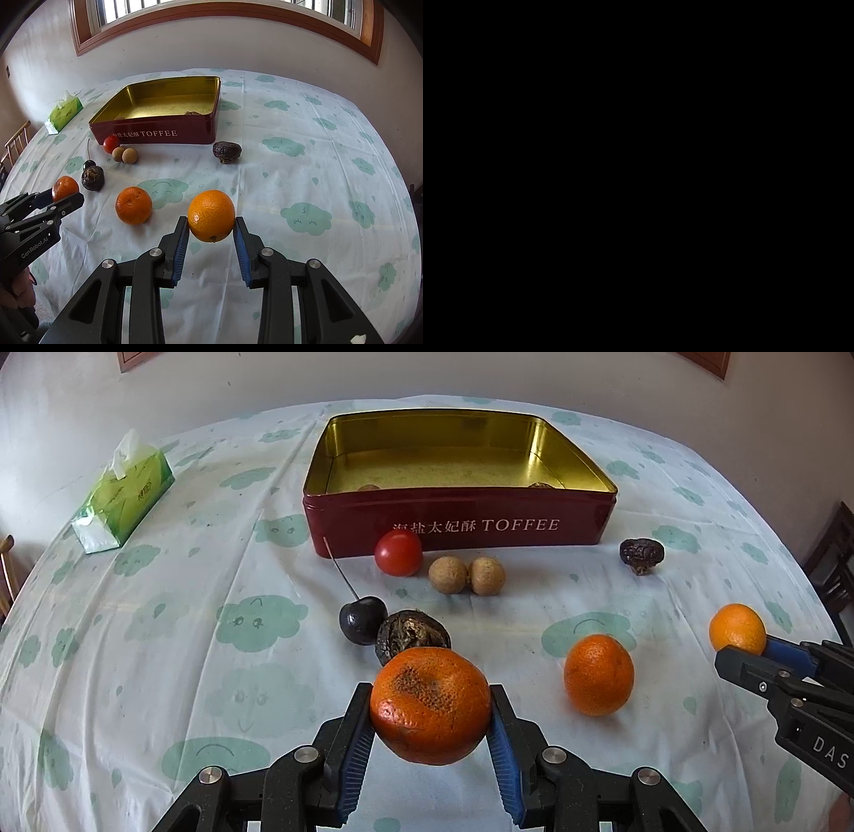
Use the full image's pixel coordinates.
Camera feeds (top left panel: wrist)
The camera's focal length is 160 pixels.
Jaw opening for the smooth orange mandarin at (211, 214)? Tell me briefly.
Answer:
Roughly 3.3 cm.
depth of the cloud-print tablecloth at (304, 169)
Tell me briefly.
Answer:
20.9 cm.
